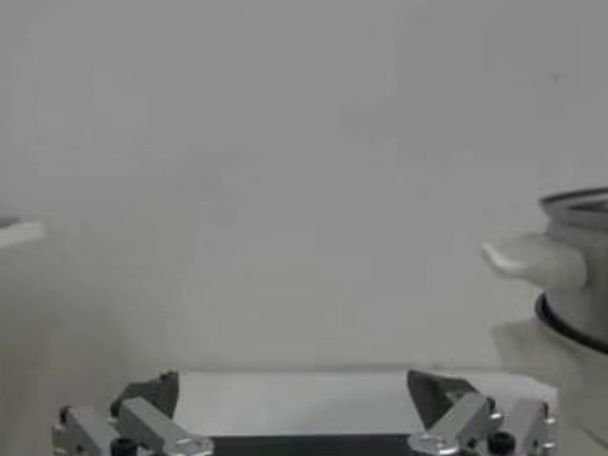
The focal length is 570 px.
(1) What is the distance between the camera and the surface at (473, 132)?
Solution: 65.8cm.
(2) please estimate depth for the surface at (536, 325)
Solution: About 37.3cm from the camera.
(3) Tell me if the surface at (163, 129) is nearer to the camera than 40cm.
Solution: no
(4) Is the surface at (56, 243) located more distant from the camera compared to the surface at (506, 377)?
Solution: yes
(5) camera to the surface at (241, 389) distance pls
Solution: It's roughly 66.5cm from the lens.
(6) Camera-to-surface at (109, 23) range?
Solution: It's roughly 71.5cm from the lens.
